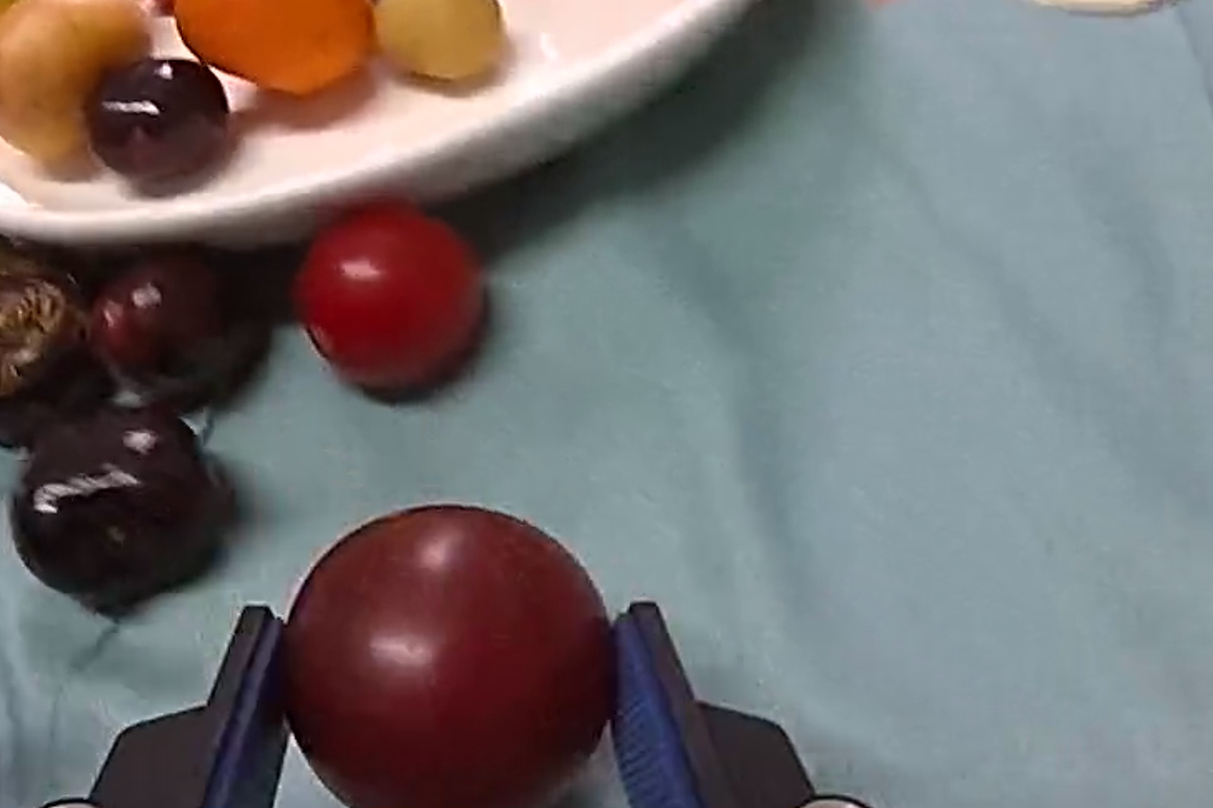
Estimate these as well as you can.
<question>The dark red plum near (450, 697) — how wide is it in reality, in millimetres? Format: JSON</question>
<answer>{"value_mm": 37}</answer>
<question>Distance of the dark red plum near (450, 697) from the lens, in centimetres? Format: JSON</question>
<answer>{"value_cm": 9.8}</answer>
